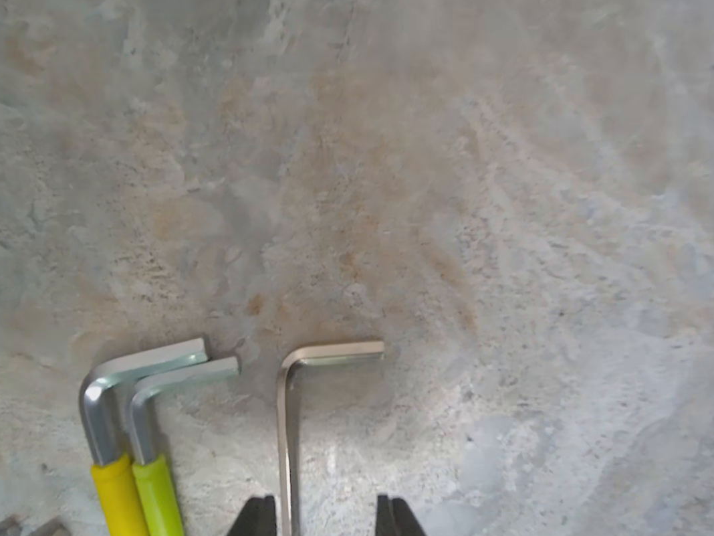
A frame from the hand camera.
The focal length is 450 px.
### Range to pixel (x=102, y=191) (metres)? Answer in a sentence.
Pixel (x=102, y=191) is at a depth of 0.107m.

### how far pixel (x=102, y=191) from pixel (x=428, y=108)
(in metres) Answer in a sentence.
The 3D distance between pixel (x=102, y=191) and pixel (x=428, y=108) comes to 0.082m.

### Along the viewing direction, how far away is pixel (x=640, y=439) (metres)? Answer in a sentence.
The scene depth at pixel (x=640, y=439) is 0.126m.

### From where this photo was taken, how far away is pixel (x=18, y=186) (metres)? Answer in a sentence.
Pixel (x=18, y=186) is at a depth of 0.106m.

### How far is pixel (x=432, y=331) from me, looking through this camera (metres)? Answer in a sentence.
The photo places pixel (x=432, y=331) at a depth of 0.118m.

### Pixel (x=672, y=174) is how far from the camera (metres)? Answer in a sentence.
Seen from the camera, pixel (x=672, y=174) lies at a depth of 0.113m.

